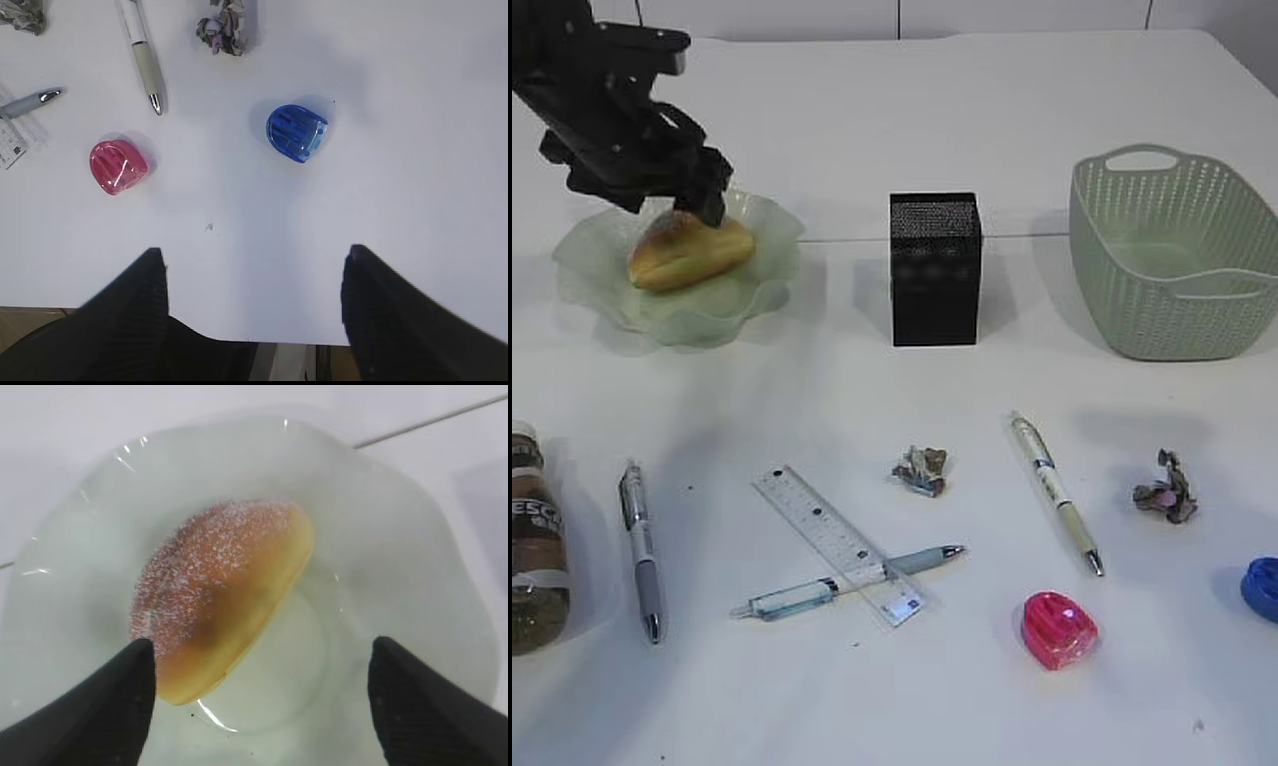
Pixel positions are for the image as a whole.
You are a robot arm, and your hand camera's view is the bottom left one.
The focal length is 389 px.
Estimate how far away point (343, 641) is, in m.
0.220
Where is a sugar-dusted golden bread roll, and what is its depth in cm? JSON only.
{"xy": [222, 596], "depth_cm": 16.5}
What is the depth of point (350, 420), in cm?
25.2
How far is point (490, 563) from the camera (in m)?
0.231
